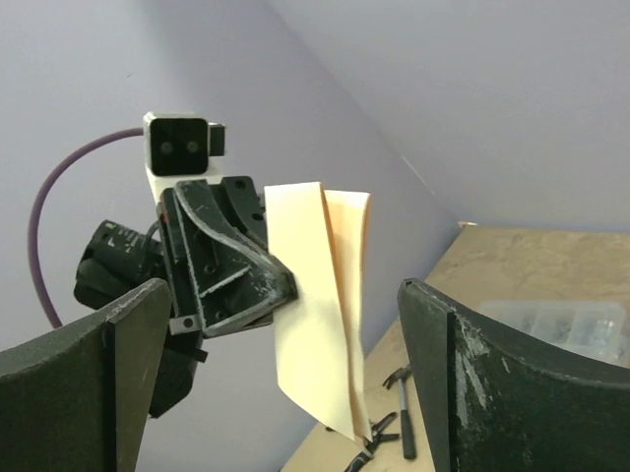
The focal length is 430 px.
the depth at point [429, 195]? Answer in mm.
977 millimeters

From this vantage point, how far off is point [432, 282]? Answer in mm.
909 millimeters

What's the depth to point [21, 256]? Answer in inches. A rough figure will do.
27 inches

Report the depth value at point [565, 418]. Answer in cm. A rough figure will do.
6 centimeters

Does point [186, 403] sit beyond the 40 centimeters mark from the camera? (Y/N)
Y

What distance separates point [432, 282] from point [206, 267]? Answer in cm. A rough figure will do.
73 centimeters

